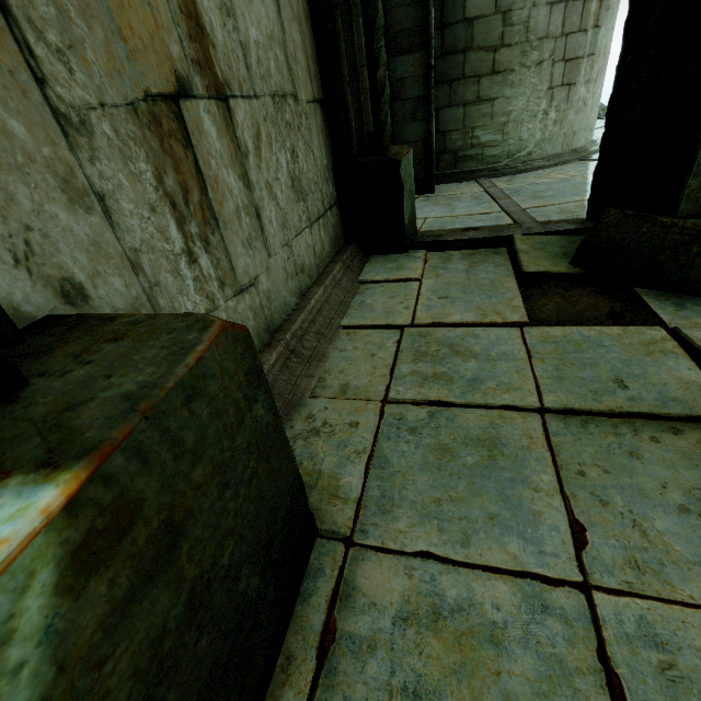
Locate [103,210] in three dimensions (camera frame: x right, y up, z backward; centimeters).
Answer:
(-88, 50, -125)

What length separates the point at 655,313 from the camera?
7.64ft

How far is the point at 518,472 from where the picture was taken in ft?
4.93

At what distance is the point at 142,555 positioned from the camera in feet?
2.01

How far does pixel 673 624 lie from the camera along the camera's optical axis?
1.03 meters

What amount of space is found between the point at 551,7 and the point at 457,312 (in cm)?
673

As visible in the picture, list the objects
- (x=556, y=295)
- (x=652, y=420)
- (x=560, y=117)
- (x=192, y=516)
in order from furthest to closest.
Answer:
(x=560, y=117)
(x=556, y=295)
(x=652, y=420)
(x=192, y=516)

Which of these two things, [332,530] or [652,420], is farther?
[652,420]

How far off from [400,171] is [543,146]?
5419 mm

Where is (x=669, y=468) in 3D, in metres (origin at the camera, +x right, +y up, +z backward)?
(1.31, -0.48, -1.43)

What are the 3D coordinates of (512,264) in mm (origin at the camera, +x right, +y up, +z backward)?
(1544, 822, -3350)

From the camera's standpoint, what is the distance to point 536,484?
4.75 feet

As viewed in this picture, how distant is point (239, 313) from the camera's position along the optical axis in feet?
6.68

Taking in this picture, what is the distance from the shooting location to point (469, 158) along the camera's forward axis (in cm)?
700

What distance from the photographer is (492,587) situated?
1.18 meters

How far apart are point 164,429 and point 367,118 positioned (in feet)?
11.9

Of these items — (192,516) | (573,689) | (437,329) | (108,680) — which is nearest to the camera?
(108,680)

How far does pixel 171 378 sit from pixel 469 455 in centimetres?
136

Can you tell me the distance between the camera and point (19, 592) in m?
0.44

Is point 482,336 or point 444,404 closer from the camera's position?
point 444,404

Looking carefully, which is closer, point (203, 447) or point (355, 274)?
point (203, 447)

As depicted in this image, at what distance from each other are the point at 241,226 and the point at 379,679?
2.10 meters

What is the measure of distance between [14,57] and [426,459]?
197 centimetres
